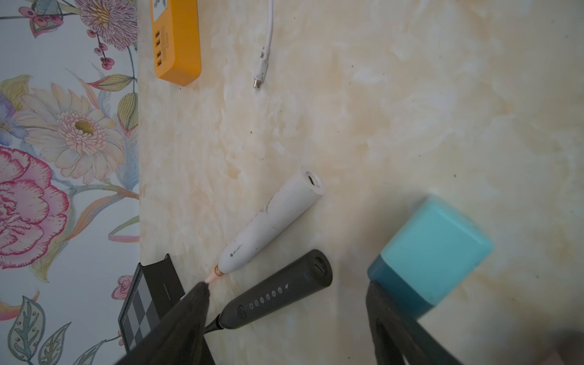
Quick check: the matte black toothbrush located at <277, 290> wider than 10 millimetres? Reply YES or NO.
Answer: YES
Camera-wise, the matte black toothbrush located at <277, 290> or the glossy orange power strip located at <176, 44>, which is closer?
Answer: I'd say the matte black toothbrush.
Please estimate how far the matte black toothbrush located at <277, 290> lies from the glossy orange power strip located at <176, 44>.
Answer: Around 9.8 inches, point to point.
